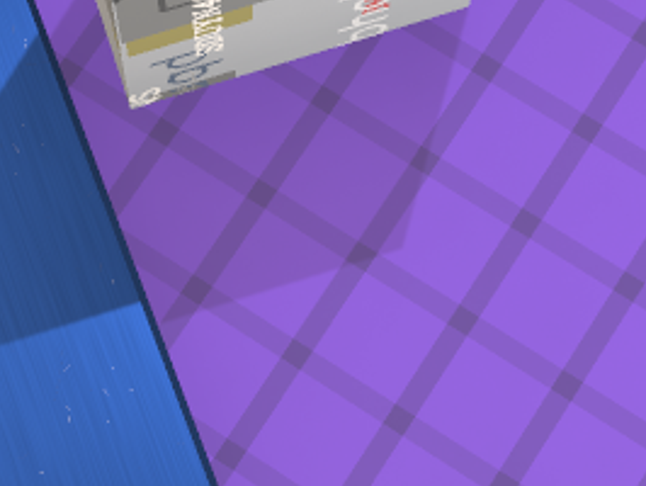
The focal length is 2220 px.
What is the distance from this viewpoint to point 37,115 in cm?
54.8

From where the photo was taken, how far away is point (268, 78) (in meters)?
0.564

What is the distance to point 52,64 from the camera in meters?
0.552

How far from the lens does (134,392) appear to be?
0.531 m

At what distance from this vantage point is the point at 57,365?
53.2 centimetres
